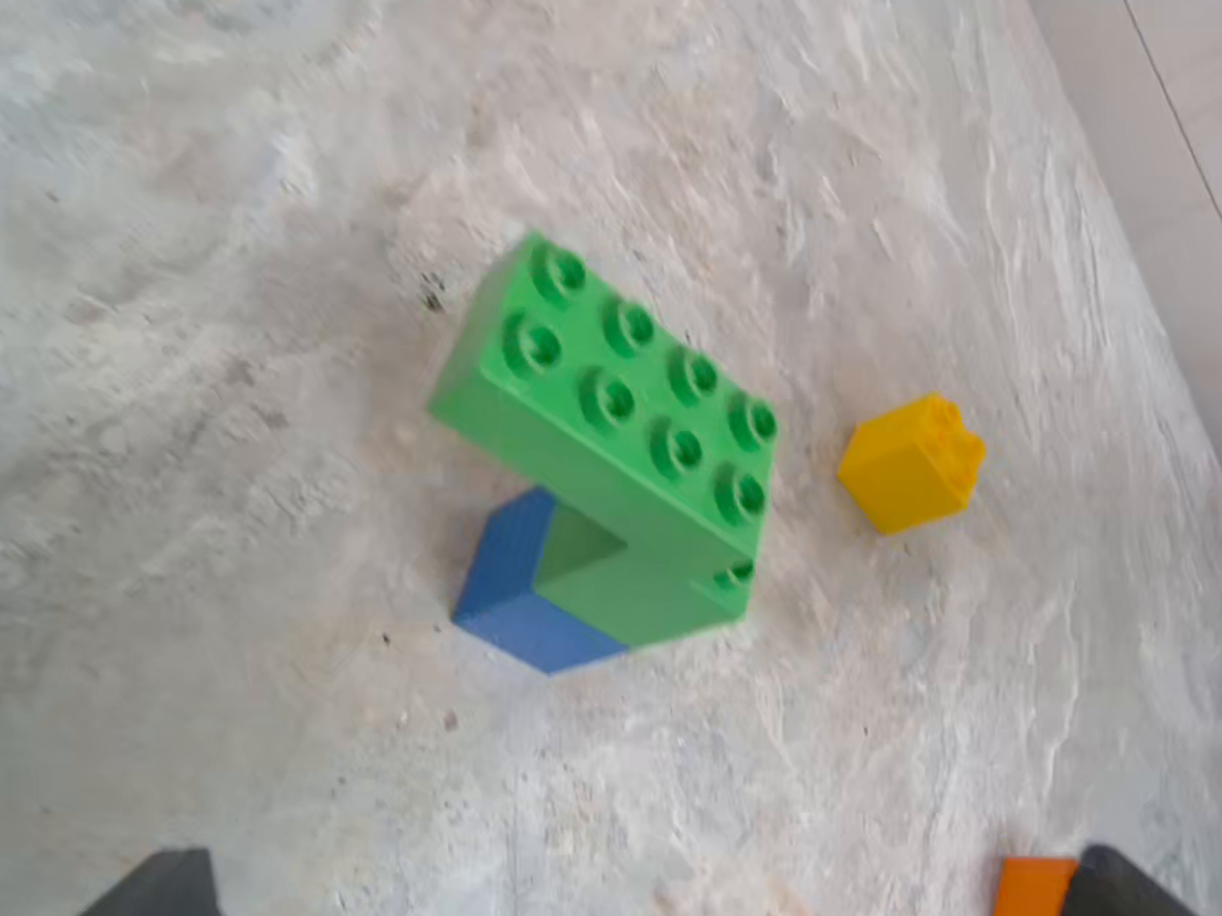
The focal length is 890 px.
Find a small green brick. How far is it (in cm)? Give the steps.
Location: (605, 410)
Edges: (562, 501), (673, 338)
Span in pixels = √((673 − 562)² + (501 − 338)²) = 197 px
Physical span ≈ 3.5 cm
Distance = focal length × physical span ÷ span in pixels = 890 × 3.5 ÷ 197 = 15.8 cm
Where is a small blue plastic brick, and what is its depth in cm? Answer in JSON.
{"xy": [533, 630], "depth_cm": 21.2}
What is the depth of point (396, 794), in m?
0.198
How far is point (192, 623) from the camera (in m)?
0.185
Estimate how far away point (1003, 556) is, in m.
0.393
